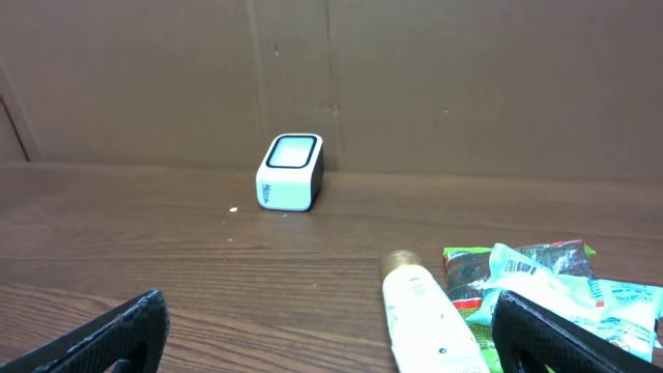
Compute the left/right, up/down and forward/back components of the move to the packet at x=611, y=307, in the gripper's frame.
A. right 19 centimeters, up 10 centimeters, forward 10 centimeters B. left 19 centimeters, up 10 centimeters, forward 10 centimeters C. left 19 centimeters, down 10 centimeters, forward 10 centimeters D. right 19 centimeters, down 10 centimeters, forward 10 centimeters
D. right 19 centimeters, down 10 centimeters, forward 10 centimeters

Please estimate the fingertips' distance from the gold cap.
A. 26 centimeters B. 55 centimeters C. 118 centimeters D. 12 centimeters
A. 26 centimeters

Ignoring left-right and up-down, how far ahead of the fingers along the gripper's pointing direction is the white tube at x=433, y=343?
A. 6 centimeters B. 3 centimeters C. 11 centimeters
C. 11 centimeters

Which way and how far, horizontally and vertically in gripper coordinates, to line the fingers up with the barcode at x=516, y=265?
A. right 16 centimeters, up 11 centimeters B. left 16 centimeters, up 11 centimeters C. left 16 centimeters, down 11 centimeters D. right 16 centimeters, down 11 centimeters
D. right 16 centimeters, down 11 centimeters

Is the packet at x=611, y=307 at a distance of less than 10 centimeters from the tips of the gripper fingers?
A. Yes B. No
B. No

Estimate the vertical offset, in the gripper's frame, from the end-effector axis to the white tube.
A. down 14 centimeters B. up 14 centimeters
A. down 14 centimeters

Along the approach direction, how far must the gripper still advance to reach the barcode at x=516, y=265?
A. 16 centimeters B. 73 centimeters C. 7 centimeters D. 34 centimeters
A. 16 centimeters

